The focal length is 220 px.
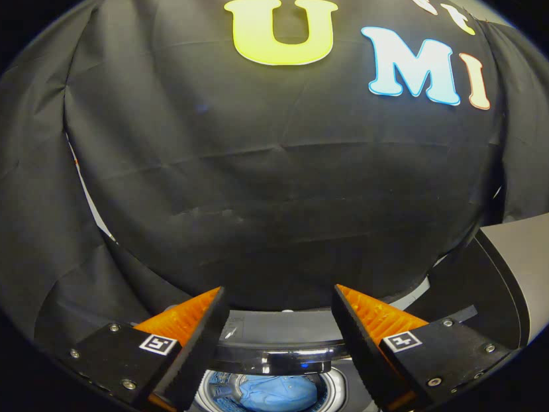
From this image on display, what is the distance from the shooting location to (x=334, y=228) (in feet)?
2.398

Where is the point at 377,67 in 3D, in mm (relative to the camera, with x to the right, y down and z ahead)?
(305, -481, 469)

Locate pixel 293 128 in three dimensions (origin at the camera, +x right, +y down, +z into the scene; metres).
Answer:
(0.050, -0.244, 0.563)

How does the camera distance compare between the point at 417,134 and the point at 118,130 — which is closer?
the point at 118,130

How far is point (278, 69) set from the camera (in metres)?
0.472

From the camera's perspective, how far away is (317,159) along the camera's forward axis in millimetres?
612

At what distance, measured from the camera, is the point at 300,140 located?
582mm

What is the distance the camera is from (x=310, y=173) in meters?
0.630

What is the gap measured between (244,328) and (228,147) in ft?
1.618

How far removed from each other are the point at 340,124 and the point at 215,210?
472 mm

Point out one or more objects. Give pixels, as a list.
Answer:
- washing machine (277,350)
- lid (528,268)
- blue cloth (277,394)

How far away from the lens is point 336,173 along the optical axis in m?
0.638

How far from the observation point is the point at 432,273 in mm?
1013

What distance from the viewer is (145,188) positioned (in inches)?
21.39

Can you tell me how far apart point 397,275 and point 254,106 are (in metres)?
1.062

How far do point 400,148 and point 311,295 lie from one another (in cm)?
80.2

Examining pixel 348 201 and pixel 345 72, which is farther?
pixel 348 201

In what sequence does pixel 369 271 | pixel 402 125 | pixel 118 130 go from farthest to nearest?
pixel 369 271
pixel 402 125
pixel 118 130
